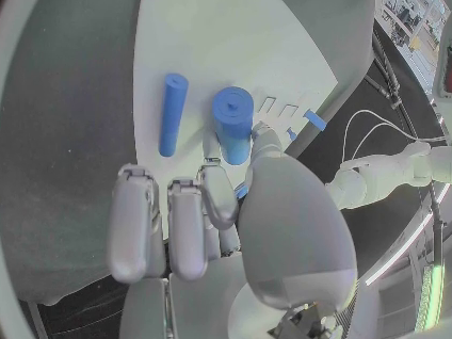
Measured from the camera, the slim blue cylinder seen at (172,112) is 0.076 metres away.
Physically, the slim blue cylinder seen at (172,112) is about 0.047 metres in length.
